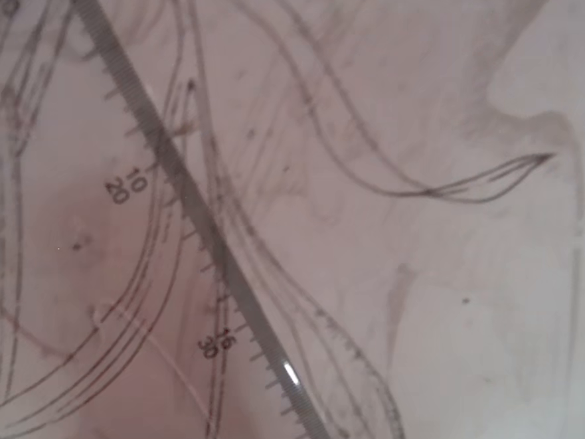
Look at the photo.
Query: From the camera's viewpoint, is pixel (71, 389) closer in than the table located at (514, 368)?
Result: yes
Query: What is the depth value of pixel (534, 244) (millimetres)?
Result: 102 mm
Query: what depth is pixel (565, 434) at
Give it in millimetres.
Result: 111 mm
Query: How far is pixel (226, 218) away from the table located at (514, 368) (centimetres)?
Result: 6.8 cm
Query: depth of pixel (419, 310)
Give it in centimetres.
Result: 9.8 cm
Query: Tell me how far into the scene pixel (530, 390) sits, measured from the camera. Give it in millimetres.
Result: 107 mm
